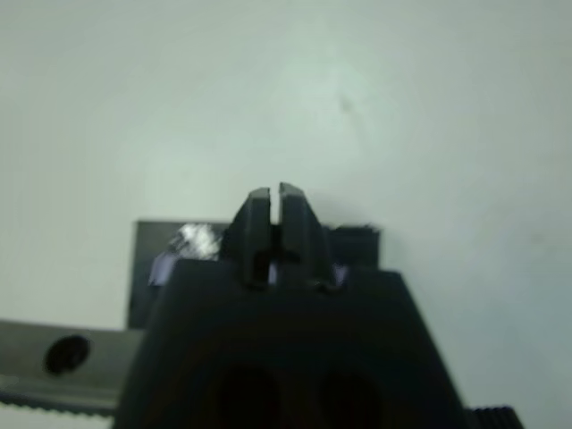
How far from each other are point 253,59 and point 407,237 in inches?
5.25

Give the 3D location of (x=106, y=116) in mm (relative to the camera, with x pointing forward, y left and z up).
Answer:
(176, 111, 67)

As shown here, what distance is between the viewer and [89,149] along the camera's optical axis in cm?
17.8

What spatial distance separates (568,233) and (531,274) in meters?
0.027

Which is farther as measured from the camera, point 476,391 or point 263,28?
point 263,28

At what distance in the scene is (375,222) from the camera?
0.455ft

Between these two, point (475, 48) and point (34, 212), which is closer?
point (475, 48)

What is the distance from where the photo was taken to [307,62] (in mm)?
149

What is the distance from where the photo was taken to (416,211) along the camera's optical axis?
135 millimetres

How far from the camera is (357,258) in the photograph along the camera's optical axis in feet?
0.353

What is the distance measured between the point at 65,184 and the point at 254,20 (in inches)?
6.48

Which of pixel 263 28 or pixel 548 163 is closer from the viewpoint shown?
pixel 548 163

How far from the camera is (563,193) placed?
12.2cm

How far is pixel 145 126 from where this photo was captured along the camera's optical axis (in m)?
0.170

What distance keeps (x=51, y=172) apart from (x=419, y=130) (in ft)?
0.778

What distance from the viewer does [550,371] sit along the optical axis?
0.120 metres

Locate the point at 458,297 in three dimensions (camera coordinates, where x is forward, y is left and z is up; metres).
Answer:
(0.130, -0.092, -0.040)

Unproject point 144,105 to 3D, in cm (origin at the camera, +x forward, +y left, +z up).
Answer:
(17.0, 8.3, 7.2)

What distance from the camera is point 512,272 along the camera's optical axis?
0.413ft

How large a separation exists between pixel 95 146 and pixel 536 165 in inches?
10.04

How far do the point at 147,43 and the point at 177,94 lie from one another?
4.3cm
